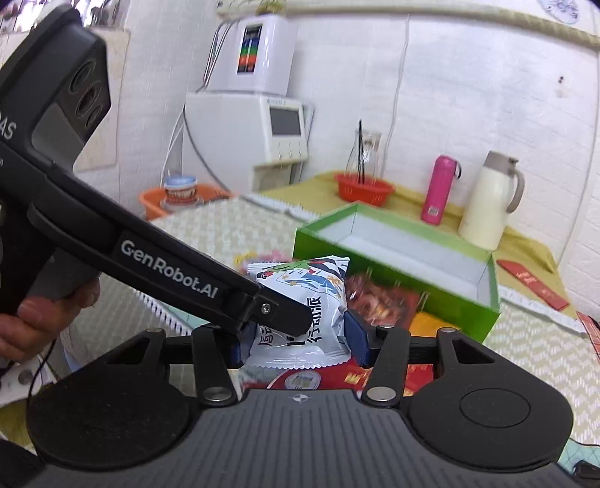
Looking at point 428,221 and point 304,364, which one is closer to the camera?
point 304,364

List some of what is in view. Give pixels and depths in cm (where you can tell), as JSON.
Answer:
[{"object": "water dispenser", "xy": [257, 124]}, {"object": "green box", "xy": [393, 278], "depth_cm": 31.0}, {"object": "red packet", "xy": [337, 377], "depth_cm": 20.2}, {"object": "dark red bag", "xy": [381, 304], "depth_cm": 27.5}]

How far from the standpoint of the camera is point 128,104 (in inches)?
31.25

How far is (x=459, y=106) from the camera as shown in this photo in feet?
2.176

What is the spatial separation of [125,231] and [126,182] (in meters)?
1.105

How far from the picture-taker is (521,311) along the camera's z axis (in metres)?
0.376

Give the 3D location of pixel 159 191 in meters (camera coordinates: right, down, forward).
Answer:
(-0.475, -0.179, 0.846)

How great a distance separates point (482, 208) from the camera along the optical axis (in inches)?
24.58

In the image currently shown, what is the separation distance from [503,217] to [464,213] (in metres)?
0.122

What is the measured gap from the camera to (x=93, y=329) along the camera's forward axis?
0.222 m

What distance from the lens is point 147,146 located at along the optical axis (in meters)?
0.949

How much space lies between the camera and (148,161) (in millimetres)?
979

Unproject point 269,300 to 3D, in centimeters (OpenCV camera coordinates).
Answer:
(-1.1, 1.9, 9.6)

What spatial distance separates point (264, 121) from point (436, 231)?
0.582 meters

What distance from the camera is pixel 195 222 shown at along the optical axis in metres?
0.506

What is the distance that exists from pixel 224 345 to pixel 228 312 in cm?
2.0

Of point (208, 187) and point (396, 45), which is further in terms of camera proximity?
point (208, 187)

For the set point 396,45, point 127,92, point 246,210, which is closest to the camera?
point 246,210
